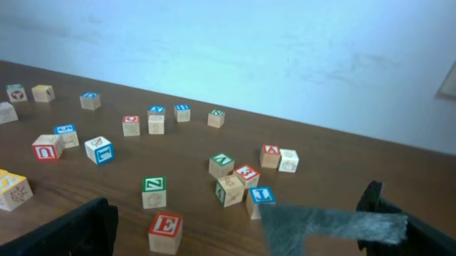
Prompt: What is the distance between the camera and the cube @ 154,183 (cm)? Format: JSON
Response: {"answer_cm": 31.4}

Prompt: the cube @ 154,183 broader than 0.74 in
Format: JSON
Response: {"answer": true}

